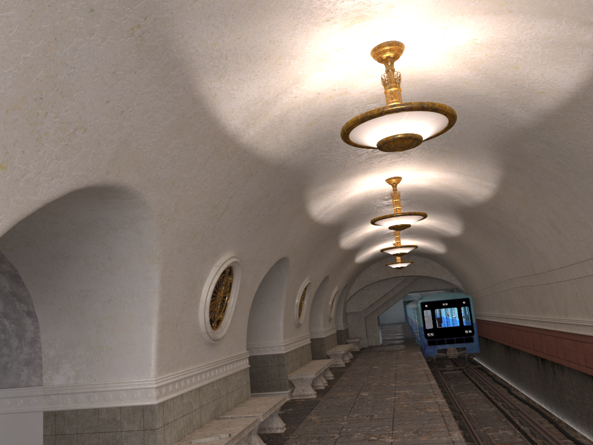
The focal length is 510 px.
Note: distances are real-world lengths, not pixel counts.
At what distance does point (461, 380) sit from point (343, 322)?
582cm

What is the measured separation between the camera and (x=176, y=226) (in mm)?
5188

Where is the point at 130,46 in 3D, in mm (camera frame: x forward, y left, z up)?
(3180, 1031, 1088)

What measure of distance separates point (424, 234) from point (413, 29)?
1237 cm

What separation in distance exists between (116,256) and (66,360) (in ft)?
4.42

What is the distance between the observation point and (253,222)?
23.6 feet

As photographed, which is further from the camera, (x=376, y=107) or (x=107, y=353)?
(x=376, y=107)

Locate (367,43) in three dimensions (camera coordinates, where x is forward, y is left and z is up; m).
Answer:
(4.50, -0.62, 1.56)

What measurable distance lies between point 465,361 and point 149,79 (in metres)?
20.6

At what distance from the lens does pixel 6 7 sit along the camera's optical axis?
2430 mm

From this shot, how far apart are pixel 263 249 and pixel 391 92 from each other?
14.1 feet

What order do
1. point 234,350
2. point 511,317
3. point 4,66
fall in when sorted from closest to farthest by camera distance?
point 4,66
point 234,350
point 511,317

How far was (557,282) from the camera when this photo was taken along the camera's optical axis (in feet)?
31.5

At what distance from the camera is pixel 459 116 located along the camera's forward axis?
622 cm

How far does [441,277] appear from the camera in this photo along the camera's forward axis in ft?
74.5

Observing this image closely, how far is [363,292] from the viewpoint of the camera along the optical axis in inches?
951

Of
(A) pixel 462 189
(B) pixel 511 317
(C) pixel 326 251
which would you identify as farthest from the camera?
(B) pixel 511 317

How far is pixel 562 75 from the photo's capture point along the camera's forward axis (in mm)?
4588

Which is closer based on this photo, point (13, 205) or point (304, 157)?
point (13, 205)

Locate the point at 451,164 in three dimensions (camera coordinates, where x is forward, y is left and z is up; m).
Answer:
(8.20, -2.48, 0.93)

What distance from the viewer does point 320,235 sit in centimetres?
1119

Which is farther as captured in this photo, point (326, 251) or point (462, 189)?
point (326, 251)

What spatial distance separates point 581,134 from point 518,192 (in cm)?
289
